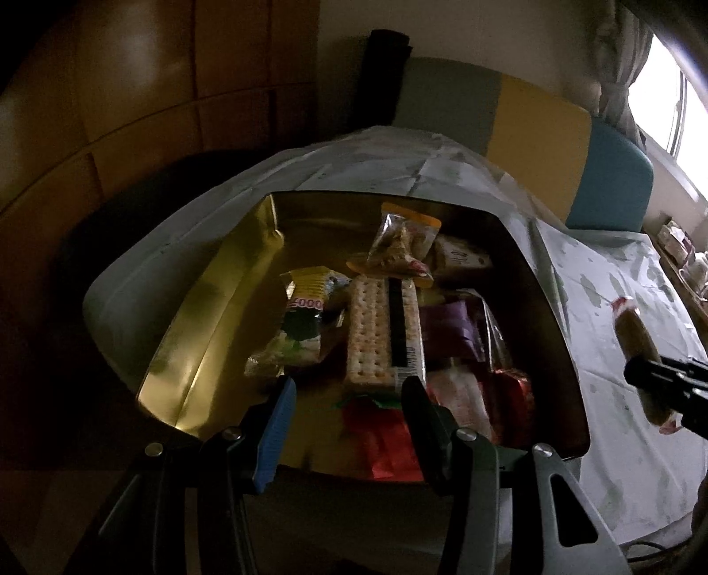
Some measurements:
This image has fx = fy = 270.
The cracker sleeve located at column 376, row 327 has a depth from the camera of 17 cm.
Relative to pixel column 422, row 527, pixel column 481, row 269 is further back by 12 cm.
Of pixel column 548, row 362 and pixel column 489, row 194, the lower depth value goes to pixel column 548, row 362.
The nearer to the camera, of pixel column 284, row 188 and pixel column 234, row 90, is pixel column 284, row 188.
